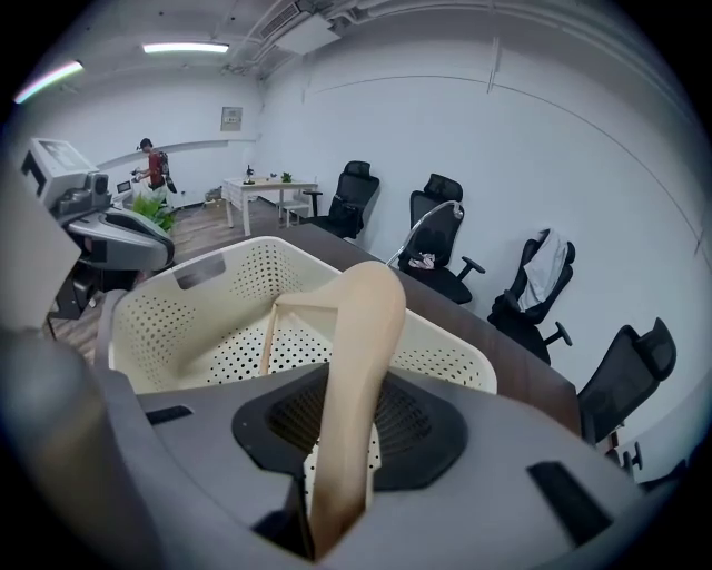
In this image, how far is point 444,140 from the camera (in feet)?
3.627

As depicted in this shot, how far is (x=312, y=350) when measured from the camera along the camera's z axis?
266 millimetres

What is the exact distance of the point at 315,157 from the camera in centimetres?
209.4

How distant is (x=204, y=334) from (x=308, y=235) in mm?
518

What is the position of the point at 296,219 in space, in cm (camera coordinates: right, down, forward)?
(-102.3, -109.5, 276.0)

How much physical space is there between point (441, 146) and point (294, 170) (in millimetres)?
2374

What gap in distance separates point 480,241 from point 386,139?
53.43 inches

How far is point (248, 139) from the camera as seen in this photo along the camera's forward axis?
2809mm

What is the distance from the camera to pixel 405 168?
1.438m

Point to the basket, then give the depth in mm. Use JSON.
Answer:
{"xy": [199, 311], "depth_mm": 196}

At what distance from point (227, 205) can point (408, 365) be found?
2975 millimetres

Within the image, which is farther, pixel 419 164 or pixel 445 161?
pixel 419 164

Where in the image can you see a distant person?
[156,168]

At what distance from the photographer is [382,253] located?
198.3cm

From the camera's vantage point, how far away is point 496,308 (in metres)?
1.025

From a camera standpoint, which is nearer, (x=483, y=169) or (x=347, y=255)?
(x=347, y=255)

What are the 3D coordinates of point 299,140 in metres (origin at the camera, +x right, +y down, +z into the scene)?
(-0.885, -2.272, 2.163)

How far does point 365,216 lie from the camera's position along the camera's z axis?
1.967 metres

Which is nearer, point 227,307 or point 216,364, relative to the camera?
point 216,364
